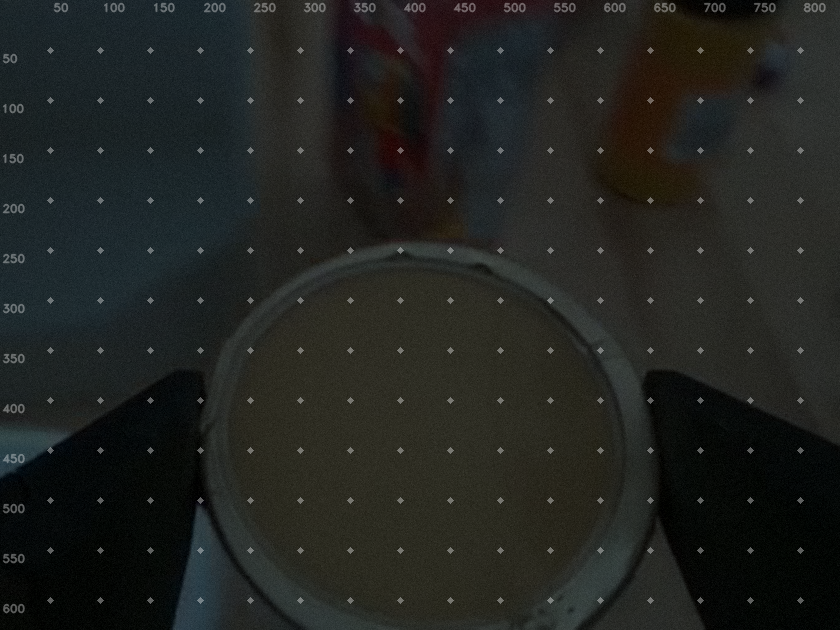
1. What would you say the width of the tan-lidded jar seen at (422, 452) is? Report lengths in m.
Roughly 0.058 m.
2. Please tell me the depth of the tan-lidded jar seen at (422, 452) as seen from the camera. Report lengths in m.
Roughly 0.101 m.
